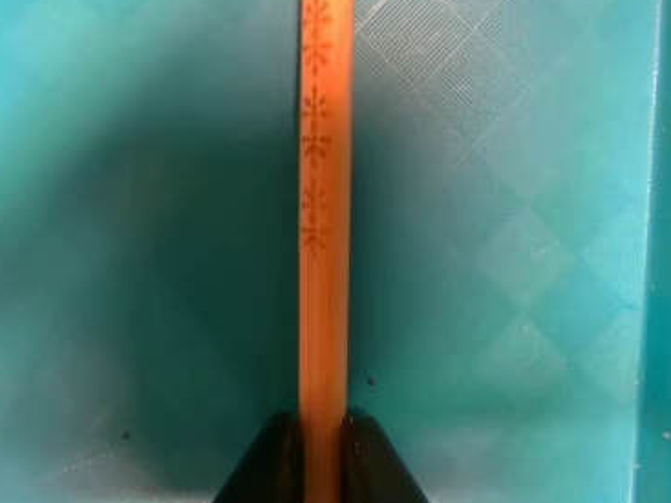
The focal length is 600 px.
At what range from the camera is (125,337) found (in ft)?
0.312

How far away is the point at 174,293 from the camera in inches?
3.71

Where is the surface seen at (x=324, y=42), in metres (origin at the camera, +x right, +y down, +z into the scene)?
(-0.002, -0.031, 0.087)

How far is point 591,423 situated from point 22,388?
0.094 metres

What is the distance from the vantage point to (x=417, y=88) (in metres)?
0.091

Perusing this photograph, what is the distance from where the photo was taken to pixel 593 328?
0.099 metres

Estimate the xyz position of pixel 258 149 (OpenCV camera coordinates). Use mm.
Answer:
(-12, -16, 91)

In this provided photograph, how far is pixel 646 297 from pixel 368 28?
2.46 inches

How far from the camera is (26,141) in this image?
8.9 centimetres

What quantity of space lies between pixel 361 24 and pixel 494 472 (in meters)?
0.076

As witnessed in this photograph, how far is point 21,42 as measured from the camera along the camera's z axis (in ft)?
0.284

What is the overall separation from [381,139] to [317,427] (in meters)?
0.046

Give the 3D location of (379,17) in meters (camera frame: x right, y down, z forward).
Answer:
(0.007, -0.036, 0.089)

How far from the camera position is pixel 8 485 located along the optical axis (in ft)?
0.321

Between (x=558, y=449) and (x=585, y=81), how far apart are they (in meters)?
0.061

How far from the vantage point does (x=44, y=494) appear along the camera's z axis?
9.9 cm

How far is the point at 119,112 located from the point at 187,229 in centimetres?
2.1

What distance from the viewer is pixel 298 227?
0.302ft
